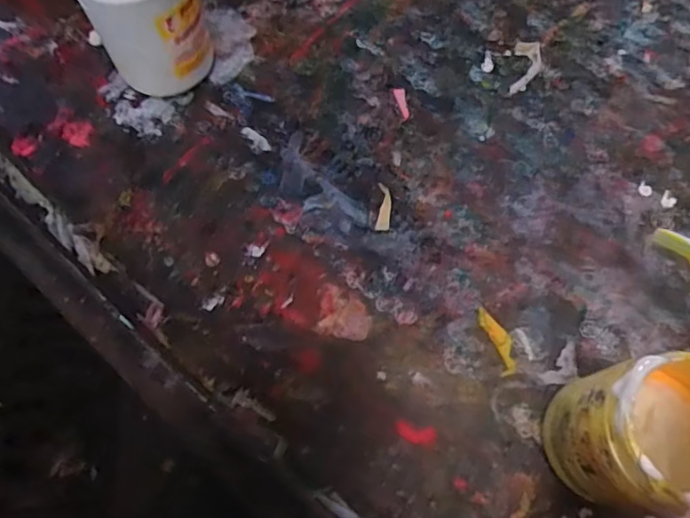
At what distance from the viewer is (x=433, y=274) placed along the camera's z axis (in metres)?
0.512

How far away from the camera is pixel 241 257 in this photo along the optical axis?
520mm

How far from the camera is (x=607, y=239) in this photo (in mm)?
525

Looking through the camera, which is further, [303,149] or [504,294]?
[303,149]

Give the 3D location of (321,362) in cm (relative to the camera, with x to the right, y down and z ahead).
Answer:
(-2.0, 8.7, 48.9)

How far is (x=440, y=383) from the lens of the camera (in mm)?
481

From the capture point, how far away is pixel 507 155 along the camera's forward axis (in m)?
0.556

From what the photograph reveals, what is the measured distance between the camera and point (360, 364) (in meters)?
0.485

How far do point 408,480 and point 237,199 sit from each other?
0.290 m

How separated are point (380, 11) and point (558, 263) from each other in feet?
1.114

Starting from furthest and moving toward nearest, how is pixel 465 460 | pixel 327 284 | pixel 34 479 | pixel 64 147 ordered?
pixel 34 479 > pixel 64 147 > pixel 327 284 > pixel 465 460

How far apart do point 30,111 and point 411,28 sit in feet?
1.379

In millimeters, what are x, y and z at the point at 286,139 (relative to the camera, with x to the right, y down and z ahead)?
(-58, -120, 562)

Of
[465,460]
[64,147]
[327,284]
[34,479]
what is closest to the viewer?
[465,460]

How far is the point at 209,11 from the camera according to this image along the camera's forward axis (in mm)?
621

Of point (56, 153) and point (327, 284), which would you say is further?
point (56, 153)

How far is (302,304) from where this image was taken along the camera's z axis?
19.98 inches

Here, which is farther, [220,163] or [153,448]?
[153,448]

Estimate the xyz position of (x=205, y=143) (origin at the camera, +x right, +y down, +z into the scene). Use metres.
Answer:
(-0.138, -0.115, 0.564)

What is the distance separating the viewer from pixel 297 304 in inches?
20.02

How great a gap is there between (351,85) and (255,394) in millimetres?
320

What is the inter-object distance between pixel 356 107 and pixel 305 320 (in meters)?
0.225

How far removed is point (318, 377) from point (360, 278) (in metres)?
0.093
